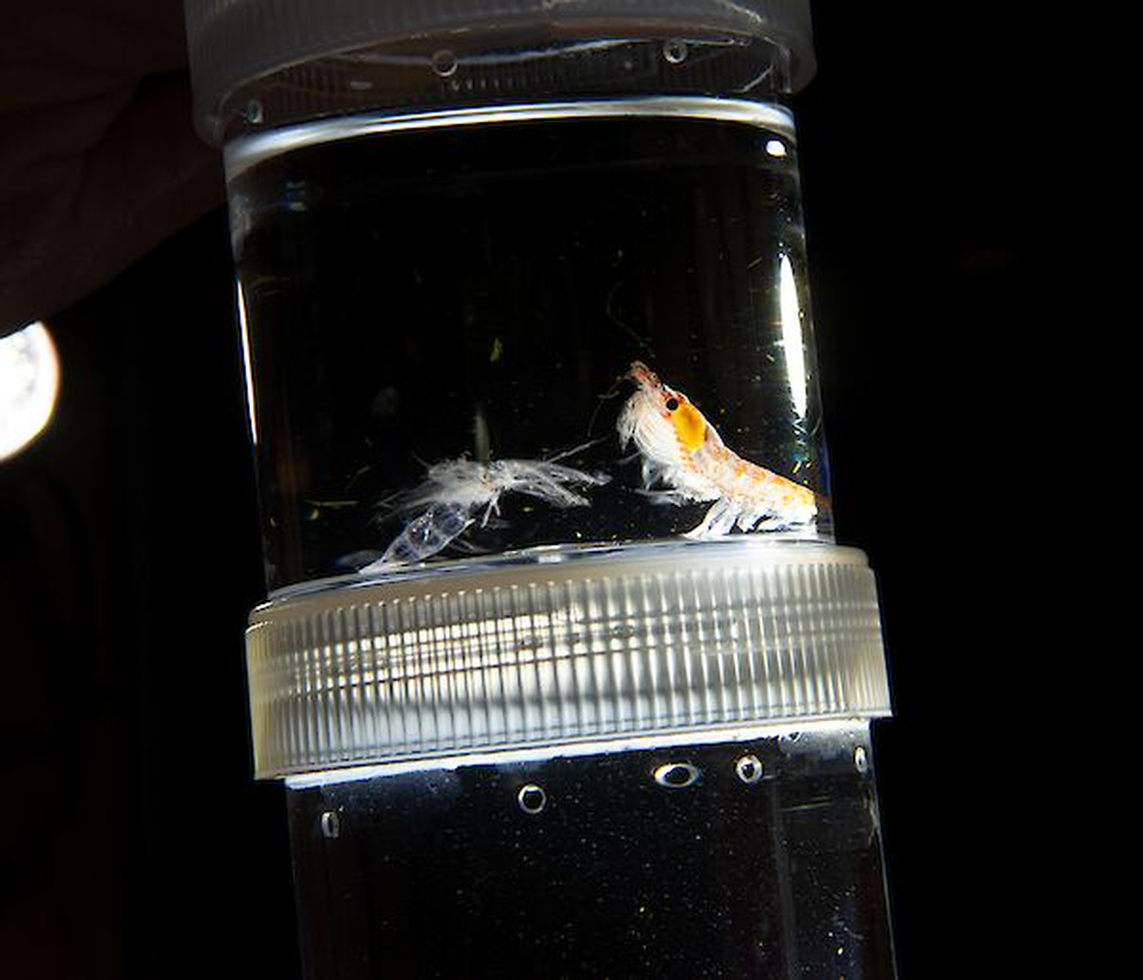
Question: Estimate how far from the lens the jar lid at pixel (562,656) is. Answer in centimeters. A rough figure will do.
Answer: Estimated at 26 cm.

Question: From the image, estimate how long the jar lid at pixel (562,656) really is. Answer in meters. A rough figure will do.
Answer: I'd say 0.07 m.

